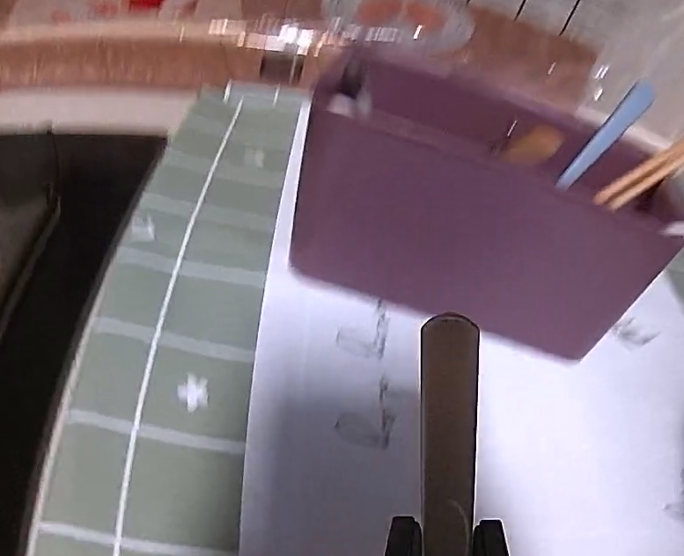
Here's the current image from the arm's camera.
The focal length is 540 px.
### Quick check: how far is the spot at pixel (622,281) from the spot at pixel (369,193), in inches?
It's about 5.2 inches.

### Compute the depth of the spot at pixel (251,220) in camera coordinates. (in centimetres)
It's 32.2 centimetres away.

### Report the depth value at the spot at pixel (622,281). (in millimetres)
Estimated at 245 millimetres.

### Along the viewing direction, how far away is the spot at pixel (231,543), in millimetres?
That's 189 millimetres.

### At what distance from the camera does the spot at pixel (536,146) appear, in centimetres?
About 20.2 centimetres.

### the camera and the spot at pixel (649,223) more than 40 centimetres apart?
no

